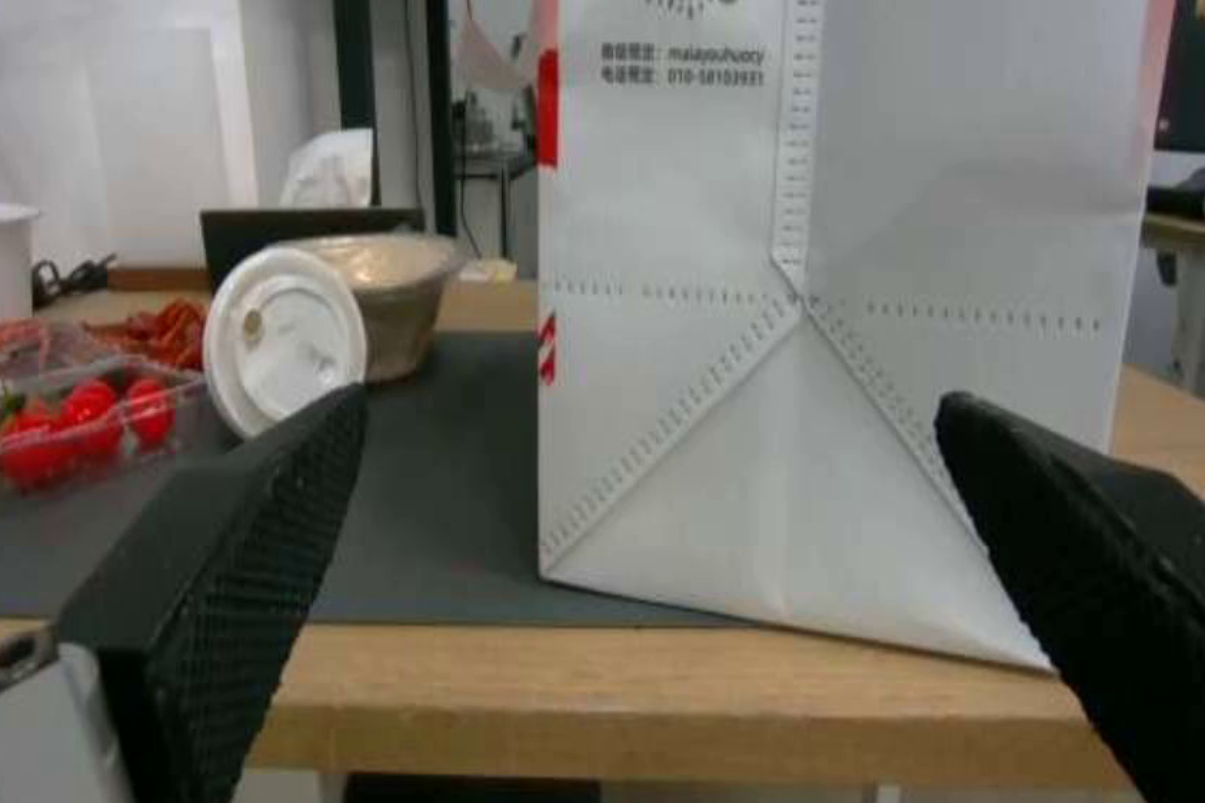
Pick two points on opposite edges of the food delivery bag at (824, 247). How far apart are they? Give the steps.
Actual size ≈ 18.4 cm
Edge pixels: (539, 231), (1134, 265)
Size in the image = √((1134 - 539)² + (265 - 231)²) = 596 px
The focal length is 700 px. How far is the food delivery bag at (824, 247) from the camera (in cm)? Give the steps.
Depth = focal length · actual size / size in the image = 700 · 18.4 / 596 = 21.6 cm
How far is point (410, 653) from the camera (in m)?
0.241
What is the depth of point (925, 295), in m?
0.215
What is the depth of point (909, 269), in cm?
21.6
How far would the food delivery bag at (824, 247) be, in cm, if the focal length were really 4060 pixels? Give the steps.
Depth = focal length · actual size / size in the image = 4060 · 18.4 / 596 = 125.3 cm
